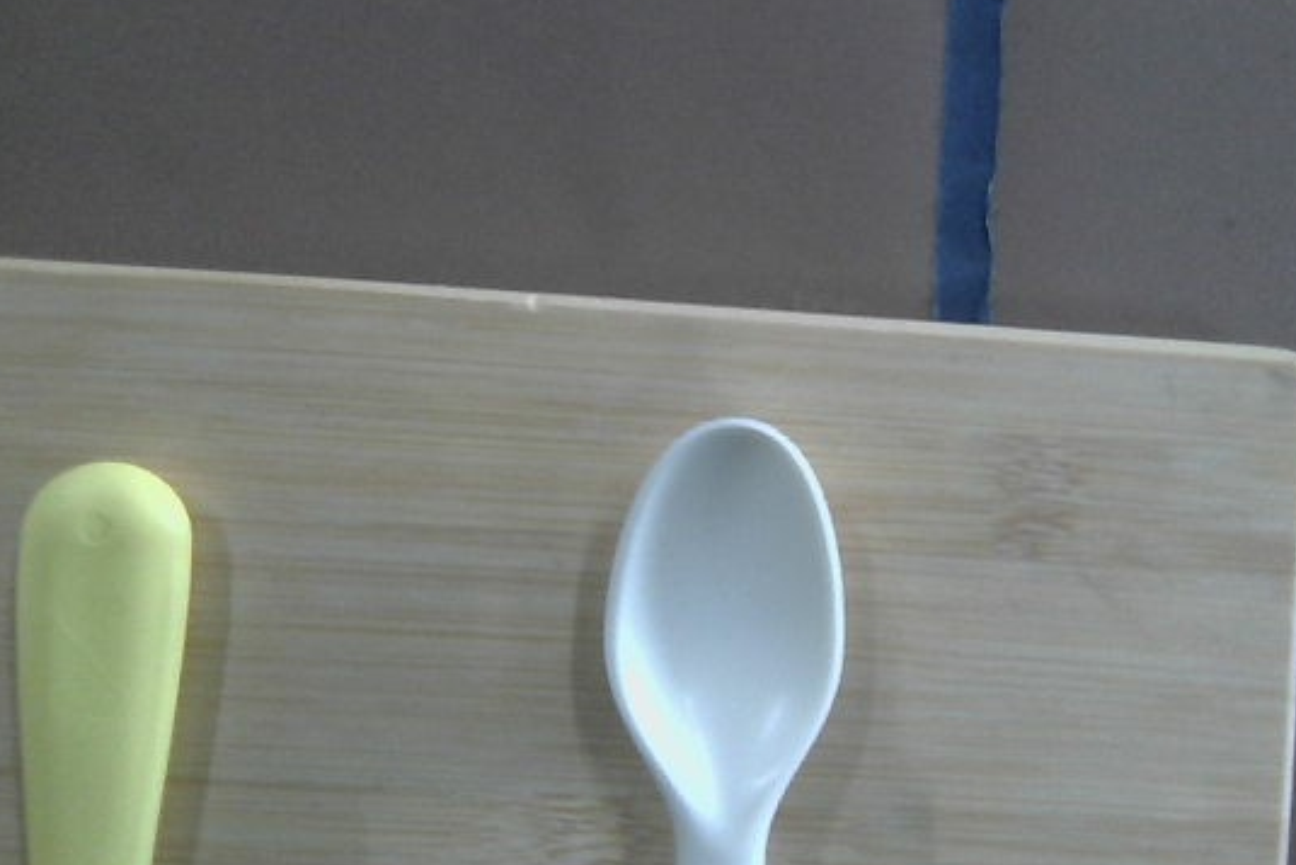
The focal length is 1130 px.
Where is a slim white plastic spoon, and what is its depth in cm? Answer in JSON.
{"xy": [725, 619], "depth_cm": 16.0}
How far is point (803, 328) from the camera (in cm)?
16.7
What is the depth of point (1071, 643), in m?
0.17
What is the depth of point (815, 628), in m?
0.16
